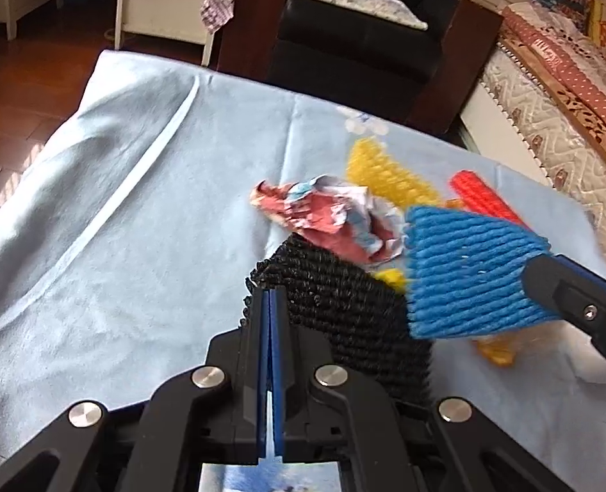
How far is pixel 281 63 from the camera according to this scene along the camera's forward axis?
4.072 feet

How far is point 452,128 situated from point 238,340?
1556 millimetres

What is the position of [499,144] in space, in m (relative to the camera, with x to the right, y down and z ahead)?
(0.655, -0.314, 1.161)

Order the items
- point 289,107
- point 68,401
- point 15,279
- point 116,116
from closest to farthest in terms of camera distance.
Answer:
point 68,401
point 15,279
point 116,116
point 289,107

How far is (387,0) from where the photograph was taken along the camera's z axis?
4.215ft

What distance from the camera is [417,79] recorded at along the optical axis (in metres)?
1.272

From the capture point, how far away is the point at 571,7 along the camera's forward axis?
4.424 feet

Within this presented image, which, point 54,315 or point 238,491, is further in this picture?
point 54,315

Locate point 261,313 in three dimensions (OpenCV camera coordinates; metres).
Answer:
(-0.012, 0.019, 0.111)

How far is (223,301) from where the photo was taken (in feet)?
0.683

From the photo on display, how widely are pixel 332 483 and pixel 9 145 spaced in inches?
44.23

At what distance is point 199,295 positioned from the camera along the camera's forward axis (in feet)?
0.675

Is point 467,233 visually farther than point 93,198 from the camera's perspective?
No

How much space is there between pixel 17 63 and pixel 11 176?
654 mm

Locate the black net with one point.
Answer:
(337, 311)

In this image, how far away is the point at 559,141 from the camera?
2.880 ft

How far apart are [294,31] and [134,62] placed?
3.270 ft

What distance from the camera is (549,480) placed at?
51 mm
